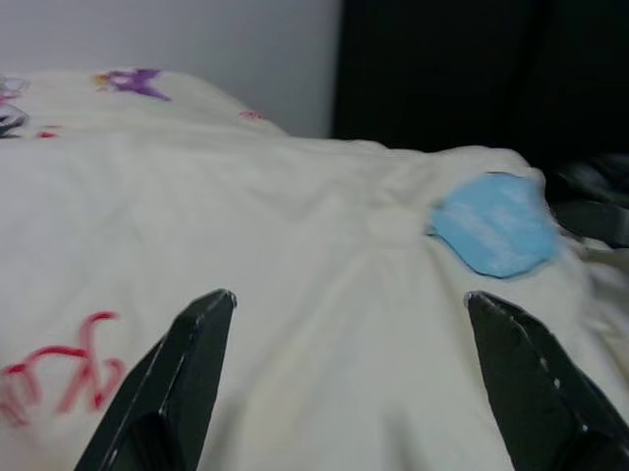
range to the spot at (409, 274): 0.271 m
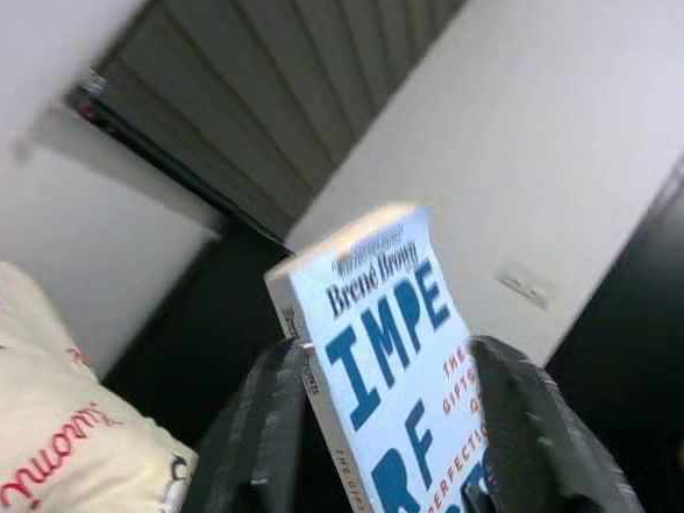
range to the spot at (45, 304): 0.794 m
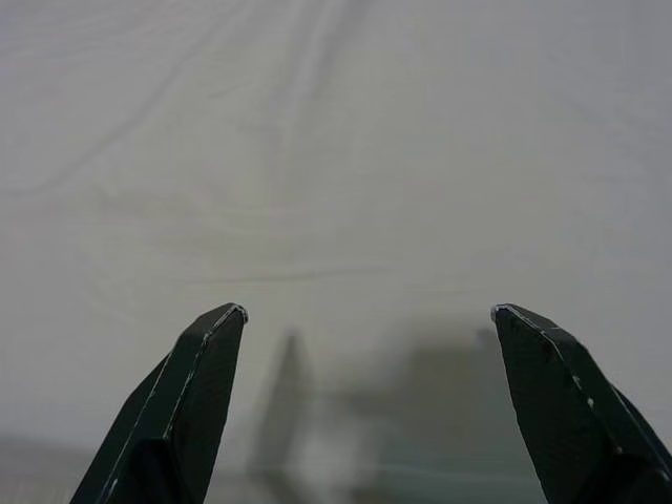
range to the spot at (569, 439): 0.075 m
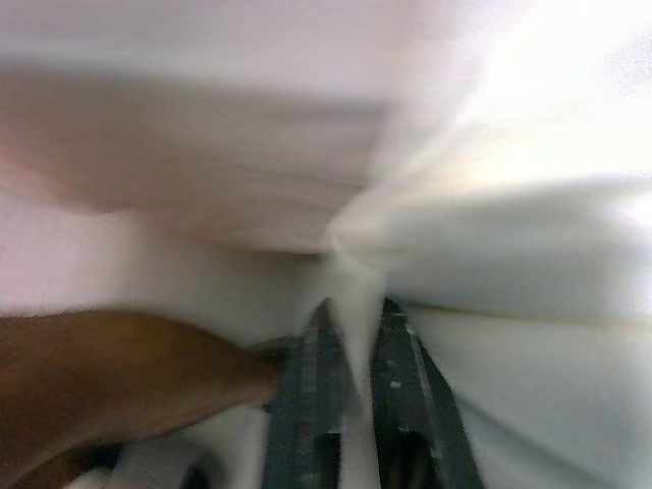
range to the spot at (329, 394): 0.072 m
